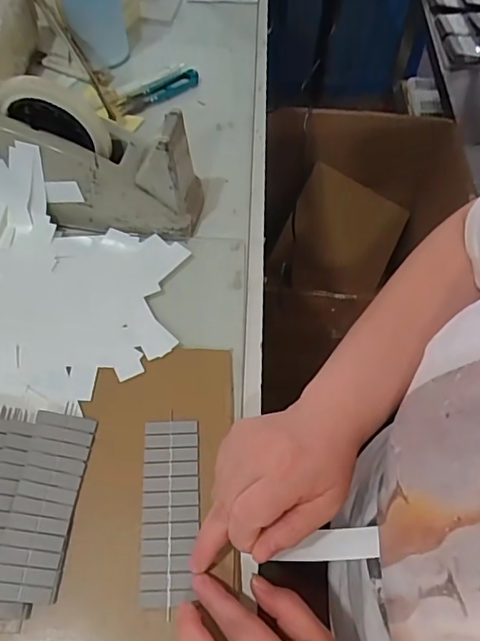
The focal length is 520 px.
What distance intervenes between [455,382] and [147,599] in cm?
23.4

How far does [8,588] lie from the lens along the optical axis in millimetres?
315

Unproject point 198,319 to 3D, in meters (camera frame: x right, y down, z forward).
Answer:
(-0.036, 0.000, 0.442)

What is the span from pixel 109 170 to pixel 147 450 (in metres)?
0.242

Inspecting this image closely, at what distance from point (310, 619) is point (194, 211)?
353 millimetres

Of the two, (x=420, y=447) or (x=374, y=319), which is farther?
(x=374, y=319)

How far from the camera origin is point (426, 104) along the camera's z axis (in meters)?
1.522

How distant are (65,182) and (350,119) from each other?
0.675 metres

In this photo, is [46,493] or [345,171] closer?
[46,493]

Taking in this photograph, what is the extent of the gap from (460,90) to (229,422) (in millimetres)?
1155

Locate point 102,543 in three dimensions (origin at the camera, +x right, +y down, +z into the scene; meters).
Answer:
(-0.093, 0.151, 0.339)

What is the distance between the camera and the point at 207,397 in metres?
0.404

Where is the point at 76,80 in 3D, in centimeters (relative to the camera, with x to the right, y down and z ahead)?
(-19.2, -27.9, 61.9)

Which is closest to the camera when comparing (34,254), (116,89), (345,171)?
(34,254)

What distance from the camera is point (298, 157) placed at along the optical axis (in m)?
1.043

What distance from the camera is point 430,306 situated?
39.8 centimetres

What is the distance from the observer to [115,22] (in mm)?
627

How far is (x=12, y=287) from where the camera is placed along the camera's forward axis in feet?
1.451

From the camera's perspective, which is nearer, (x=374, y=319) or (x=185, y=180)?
(x=374, y=319)

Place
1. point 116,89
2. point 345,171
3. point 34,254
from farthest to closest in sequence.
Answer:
point 345,171
point 116,89
point 34,254

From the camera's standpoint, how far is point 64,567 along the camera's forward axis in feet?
1.084

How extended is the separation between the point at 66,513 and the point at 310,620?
17.7 centimetres

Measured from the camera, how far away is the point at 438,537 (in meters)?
0.269
